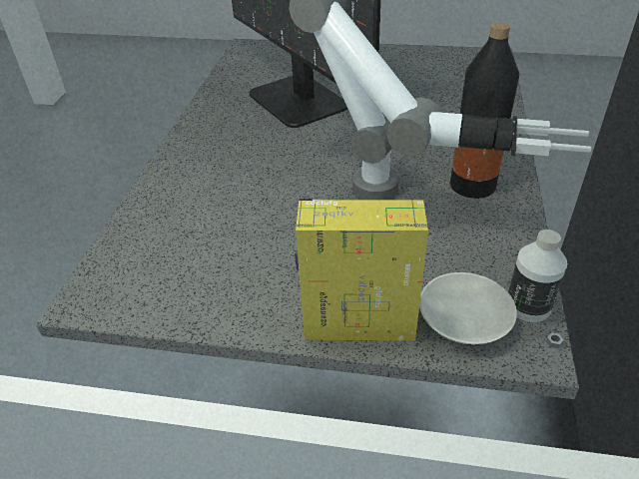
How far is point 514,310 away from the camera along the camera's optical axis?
0.841 meters

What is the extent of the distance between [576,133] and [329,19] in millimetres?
417

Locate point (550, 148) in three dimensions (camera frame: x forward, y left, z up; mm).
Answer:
(844, -337, 133)

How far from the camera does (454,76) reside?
1.476 m

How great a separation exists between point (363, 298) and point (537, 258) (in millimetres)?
248

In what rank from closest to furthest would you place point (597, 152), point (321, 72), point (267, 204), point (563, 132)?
1. point (563, 132)
2. point (267, 204)
3. point (321, 72)
4. point (597, 152)

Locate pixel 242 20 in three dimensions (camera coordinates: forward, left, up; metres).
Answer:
(1.485, 0.199, 0.563)

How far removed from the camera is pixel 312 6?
906mm

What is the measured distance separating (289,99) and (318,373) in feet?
2.971

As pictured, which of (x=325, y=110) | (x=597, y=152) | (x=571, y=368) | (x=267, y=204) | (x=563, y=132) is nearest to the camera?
(x=571, y=368)

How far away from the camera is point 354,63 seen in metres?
0.910

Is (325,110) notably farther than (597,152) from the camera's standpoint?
No

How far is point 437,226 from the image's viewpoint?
103.6 centimetres

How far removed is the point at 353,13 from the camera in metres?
1.067

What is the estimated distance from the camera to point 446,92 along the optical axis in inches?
55.62

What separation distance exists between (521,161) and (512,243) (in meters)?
0.264

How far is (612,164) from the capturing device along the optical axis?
158.5 centimetres

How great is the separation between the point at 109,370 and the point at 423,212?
150.4 cm

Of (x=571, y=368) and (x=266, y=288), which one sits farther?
(x=266, y=288)

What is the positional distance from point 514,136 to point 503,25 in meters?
0.192

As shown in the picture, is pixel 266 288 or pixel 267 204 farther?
pixel 267 204

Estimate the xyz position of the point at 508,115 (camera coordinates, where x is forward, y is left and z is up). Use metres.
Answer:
(0.991, -0.324, 0.213)

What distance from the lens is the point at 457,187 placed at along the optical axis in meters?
1.098
